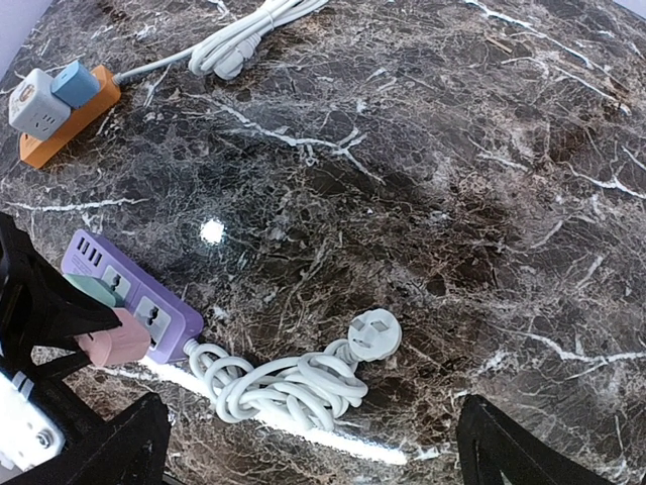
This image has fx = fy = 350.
Getting the pink plug at <124, 344> to the white plug at <375, 330> means moving it which way on screen, right or left?
A: left
B: right
B
Does the white plug at <375, 330> measure wider than 0.02 m?
A: No
B: Yes
B
